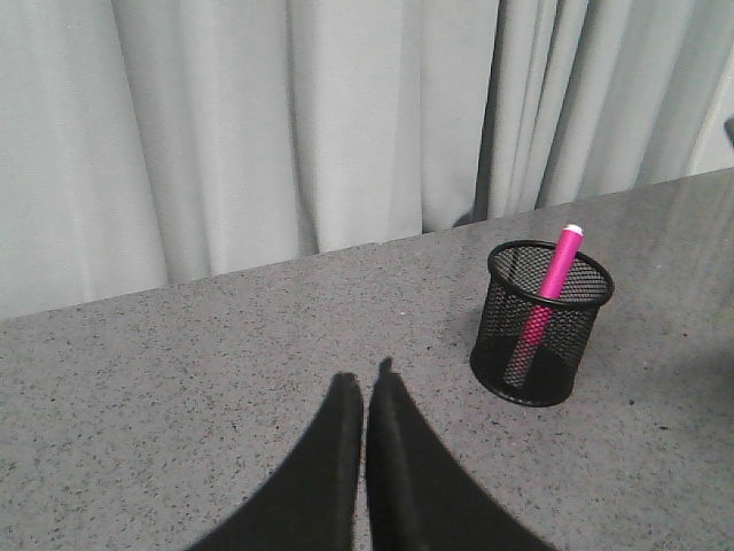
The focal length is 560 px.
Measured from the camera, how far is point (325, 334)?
0.479 metres

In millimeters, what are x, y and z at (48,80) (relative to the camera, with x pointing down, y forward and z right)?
(-114, 379, -212)

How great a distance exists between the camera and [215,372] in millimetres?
430

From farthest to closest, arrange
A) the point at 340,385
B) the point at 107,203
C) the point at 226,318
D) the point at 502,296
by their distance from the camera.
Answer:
the point at 226,318, the point at 107,203, the point at 502,296, the point at 340,385

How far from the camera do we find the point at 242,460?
363 mm

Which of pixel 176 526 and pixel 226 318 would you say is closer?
pixel 176 526

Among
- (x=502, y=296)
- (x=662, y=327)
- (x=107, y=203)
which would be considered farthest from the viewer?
(x=662, y=327)

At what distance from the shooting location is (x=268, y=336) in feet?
1.543

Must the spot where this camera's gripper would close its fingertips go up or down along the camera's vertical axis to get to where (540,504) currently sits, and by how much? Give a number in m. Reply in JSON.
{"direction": "down", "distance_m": 0.122}

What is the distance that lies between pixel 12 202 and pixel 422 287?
354mm

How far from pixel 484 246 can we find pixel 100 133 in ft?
1.308

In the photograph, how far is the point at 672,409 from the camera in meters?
0.431

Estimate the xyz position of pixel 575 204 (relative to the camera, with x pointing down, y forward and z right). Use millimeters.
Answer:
(-63, 743, 271)

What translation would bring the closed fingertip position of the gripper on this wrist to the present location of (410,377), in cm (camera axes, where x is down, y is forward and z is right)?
(6.4, 32.5, 3.3)

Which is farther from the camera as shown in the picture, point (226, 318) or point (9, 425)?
point (226, 318)

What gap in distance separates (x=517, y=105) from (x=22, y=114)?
0.479 meters

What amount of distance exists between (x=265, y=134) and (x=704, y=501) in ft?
1.412

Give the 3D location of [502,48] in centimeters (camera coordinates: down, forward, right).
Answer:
(-21.9, 61.1, 14.5)

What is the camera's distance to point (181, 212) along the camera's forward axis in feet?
1.704

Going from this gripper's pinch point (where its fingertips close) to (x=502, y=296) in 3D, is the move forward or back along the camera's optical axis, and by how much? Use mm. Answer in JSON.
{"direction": "forward", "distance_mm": 285}

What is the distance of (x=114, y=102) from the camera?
420 mm

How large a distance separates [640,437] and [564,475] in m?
0.074

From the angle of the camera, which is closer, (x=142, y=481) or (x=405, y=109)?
(x=142, y=481)

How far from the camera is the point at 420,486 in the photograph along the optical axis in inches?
2.89

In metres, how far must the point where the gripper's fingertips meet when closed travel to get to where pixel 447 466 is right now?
0.039

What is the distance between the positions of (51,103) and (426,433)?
399mm

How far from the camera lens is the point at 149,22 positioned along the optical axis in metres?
0.430
